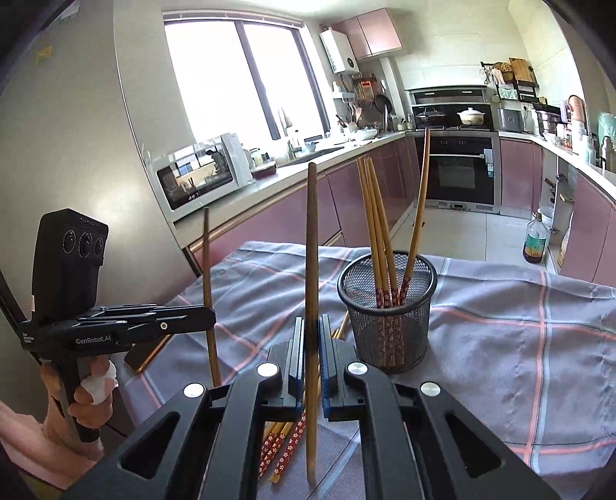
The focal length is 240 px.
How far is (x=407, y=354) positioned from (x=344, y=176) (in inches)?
45.11

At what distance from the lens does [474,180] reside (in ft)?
5.58

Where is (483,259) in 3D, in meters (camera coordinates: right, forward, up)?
(1.207, 1.316, 0.045)

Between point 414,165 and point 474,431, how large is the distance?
2408mm

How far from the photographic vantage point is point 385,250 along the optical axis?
22.9 cm

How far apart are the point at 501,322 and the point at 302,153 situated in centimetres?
168.2

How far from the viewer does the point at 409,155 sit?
1962 mm

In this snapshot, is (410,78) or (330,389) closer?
(330,389)

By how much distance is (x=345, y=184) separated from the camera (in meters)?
1.21

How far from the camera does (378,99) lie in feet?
6.93

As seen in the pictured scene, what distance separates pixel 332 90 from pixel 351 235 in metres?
1.64

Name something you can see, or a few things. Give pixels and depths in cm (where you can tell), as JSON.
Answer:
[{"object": "oven", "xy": [458, 173], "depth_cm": 176.7}, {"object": "bottle", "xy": [535, 240]}, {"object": "black mesh holder", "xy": [389, 331]}]

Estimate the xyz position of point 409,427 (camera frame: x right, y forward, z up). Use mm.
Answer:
(35, 63, -56)

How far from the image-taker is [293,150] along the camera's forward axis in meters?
1.53

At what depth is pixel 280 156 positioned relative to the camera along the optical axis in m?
1.48

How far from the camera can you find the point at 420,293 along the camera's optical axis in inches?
7.74

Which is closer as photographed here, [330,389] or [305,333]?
[330,389]

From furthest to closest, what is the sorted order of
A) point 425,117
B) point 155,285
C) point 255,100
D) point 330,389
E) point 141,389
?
point 425,117, point 255,100, point 155,285, point 141,389, point 330,389
